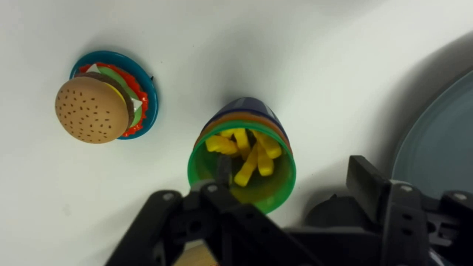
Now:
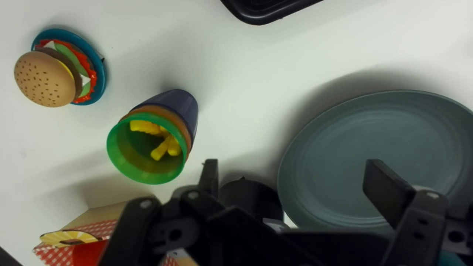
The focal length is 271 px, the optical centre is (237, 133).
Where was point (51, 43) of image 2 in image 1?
[94, 66]
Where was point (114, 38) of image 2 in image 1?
[164, 49]
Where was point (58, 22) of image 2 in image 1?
[100, 44]
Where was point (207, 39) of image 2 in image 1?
[276, 27]
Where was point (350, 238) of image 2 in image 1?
on the gripper
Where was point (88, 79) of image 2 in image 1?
[139, 103]
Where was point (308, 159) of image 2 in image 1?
[421, 157]
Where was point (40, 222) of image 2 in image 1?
out of view
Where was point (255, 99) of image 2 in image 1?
[343, 92]
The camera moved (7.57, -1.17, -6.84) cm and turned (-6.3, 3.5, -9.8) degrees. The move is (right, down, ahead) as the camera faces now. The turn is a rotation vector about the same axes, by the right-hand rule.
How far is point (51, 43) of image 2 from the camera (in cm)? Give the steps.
In image 1: (94, 66)
Lens distortion: small
Corrected for the turn = (94, 66) rotated by (6.3, -3.5, 9.8) degrees = (83, 3)
Parallax in y = 3 − 43 = -40 px
Pixels from centre = 3 − 133 = -130 px
Depth = (focal length × move down − pixels from centre × move ahead) / parallax = (271 × (-1.17) − (-130) × (-6.84)) / (-40) = (-317.07 − 889.2) / (-40) = -1206.27 / (-40) = 30.2 cm
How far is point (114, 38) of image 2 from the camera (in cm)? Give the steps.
In image 1: (164, 49)
Lens distortion: small
Corrected for the turn = (164, 49) rotated by (6.3, -3.5, 9.8) degrees = (161, 0)
Parallax in x = 161 − 114 = 47 px
Pixels from centre = 161 − 237 = -76 px
Depth = (focal length × move right − pixels from centre × move ahead) / parallax = (271 × 7.57 − (-76) × (-6.84)) / 47 = (2051.47 − 519.84) / 47 = 1531.63 / 47 = 32.6 cm
